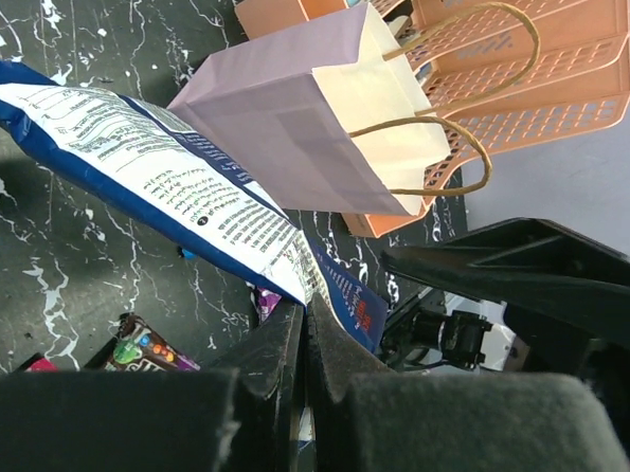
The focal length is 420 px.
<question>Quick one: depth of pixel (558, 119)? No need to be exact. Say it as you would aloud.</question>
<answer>Twenty-three inches</answer>
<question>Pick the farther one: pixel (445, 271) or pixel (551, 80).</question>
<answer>Pixel (551, 80)</answer>
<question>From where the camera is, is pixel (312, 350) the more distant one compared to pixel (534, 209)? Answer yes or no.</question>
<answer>No</answer>
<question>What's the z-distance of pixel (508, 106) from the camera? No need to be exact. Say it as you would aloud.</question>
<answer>Twenty-five inches</answer>
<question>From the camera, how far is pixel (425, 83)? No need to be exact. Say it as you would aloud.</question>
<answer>Twenty-six inches</answer>
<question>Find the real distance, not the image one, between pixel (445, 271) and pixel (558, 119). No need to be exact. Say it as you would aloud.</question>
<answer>Twenty-one inches</answer>
